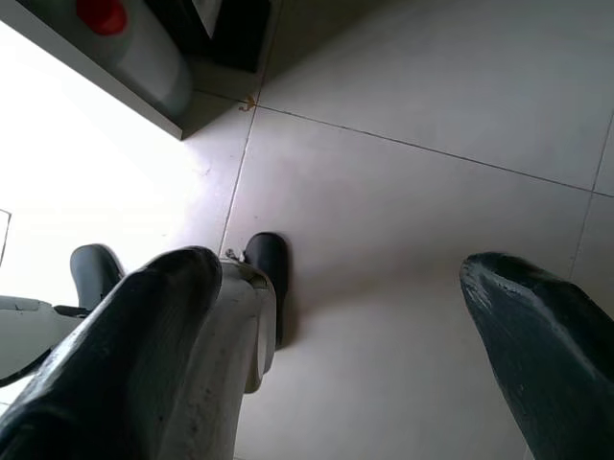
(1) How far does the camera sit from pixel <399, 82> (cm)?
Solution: 62.1 cm
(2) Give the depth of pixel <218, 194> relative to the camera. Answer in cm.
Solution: 63.4 cm
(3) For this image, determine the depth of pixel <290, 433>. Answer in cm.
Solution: 65.8 cm
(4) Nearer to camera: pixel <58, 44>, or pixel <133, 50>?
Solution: pixel <58, 44>
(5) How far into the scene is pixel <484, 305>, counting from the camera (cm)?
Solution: 8.9 cm
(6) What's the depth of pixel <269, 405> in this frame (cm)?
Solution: 65.1 cm
